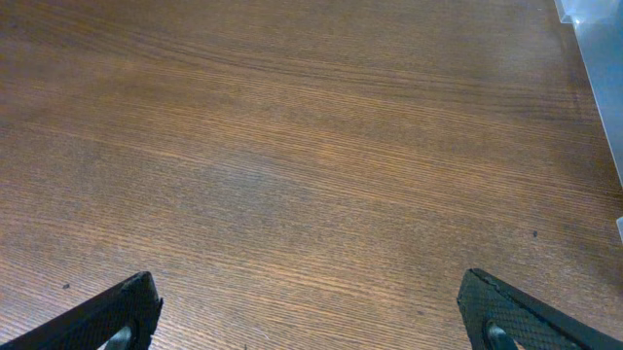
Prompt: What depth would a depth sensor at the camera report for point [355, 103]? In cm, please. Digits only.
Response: 27.8

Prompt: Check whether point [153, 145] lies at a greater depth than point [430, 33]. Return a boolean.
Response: false

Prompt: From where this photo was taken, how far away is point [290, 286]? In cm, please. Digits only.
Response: 21.1

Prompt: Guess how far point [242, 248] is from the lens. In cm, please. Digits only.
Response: 22.4

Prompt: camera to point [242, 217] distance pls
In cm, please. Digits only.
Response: 23.5

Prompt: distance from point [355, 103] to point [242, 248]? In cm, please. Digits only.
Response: 15.4

